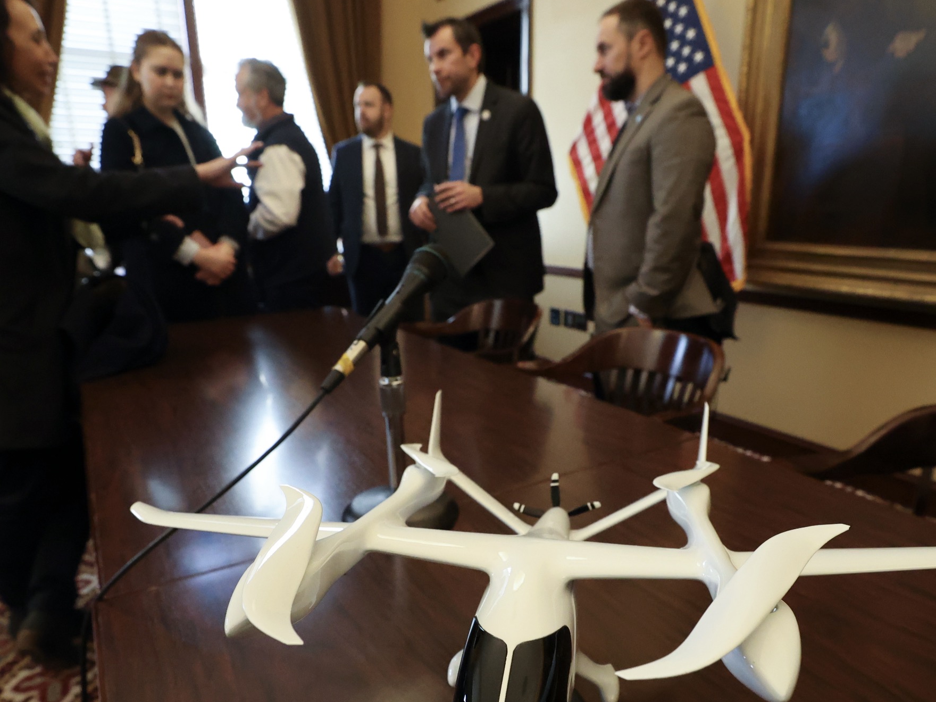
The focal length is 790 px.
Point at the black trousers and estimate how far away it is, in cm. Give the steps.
Location: (36, 526)
Endpoints: (33, 611), (39, 449)
Apparent span = √((39 − 33)² + (611 − 449)²) = 162 px
Real span ≈ 37.3 cm
Distance = focal length × real span ÷ apparent span = 790 × 37.3 ÷ 162 = 181.9 cm
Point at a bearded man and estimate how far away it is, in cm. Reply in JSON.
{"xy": [648, 186], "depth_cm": 233.4}
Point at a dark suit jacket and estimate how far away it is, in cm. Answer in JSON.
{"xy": [9, 266], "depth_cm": 156.0}
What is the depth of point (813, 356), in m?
2.94
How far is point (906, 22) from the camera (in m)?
2.34
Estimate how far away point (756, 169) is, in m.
2.93
